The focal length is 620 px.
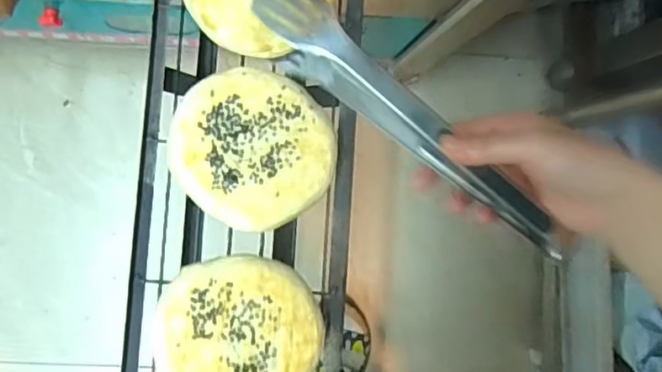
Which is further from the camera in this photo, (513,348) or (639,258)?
(513,348)

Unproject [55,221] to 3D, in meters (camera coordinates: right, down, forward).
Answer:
(-0.509, 0.067, 1.096)

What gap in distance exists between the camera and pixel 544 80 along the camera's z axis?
1.212 m

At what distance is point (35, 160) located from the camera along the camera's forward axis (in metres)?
1.071

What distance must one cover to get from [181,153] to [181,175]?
1.6 centimetres

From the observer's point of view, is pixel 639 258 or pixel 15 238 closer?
pixel 639 258

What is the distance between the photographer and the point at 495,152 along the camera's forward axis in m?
0.413

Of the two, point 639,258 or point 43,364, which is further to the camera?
point 43,364

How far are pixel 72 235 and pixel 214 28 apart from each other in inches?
32.10

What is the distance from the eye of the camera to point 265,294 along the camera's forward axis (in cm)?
43.6

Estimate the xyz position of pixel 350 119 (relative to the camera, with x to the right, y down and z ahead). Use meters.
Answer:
(0.014, -0.052, 0.483)

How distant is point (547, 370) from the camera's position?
1050 mm

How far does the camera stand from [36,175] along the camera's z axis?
3.523ft

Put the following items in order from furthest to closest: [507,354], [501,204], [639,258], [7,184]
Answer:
[507,354] → [7,184] → [501,204] → [639,258]

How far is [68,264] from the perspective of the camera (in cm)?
110.8

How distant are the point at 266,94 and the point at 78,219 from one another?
81.3 centimetres

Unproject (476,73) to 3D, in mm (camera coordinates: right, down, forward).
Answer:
(262, -207, 1160)

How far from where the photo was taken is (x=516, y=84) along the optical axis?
1183 millimetres

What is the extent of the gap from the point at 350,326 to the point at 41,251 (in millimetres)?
571

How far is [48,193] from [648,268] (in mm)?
989

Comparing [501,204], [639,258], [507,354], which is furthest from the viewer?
[507,354]

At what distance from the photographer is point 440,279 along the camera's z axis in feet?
3.816

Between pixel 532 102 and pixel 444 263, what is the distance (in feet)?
1.120
